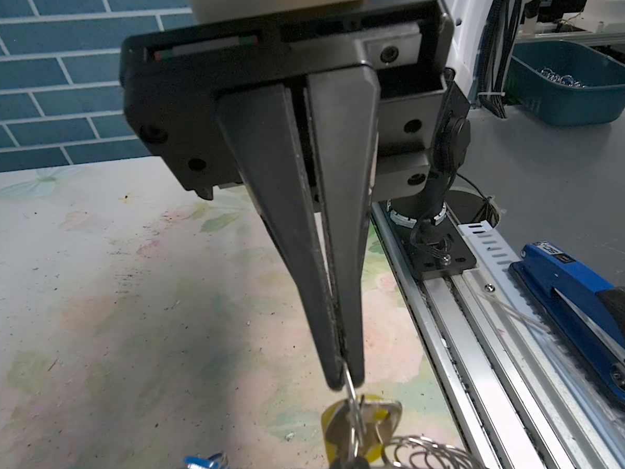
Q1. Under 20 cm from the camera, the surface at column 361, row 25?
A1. yes

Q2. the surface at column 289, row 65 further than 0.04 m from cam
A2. yes

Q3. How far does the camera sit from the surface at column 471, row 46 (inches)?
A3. About 11.4 in from the camera.

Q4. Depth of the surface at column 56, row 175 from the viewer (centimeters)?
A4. 57.9 cm or so.

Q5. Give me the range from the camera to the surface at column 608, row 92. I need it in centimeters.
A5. Around 55.0 cm.

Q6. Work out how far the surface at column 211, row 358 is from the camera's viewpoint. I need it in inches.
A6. I'd say 11.9 in.

